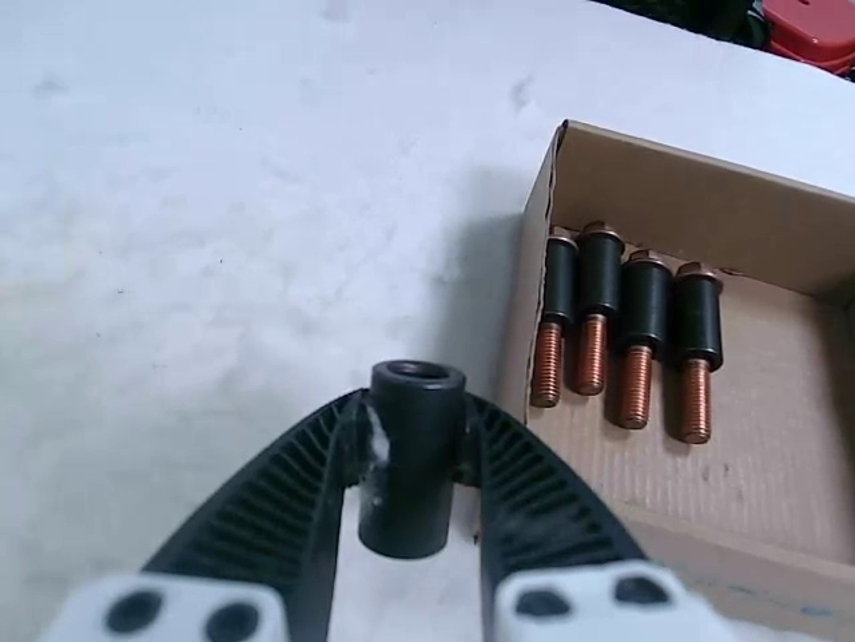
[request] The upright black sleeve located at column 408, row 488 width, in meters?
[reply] 0.018 m
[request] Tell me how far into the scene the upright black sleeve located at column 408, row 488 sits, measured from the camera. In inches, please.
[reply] 4.8 in
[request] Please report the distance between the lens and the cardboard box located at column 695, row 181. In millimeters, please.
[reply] 235 mm
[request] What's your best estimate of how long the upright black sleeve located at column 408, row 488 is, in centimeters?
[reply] 4.1 cm
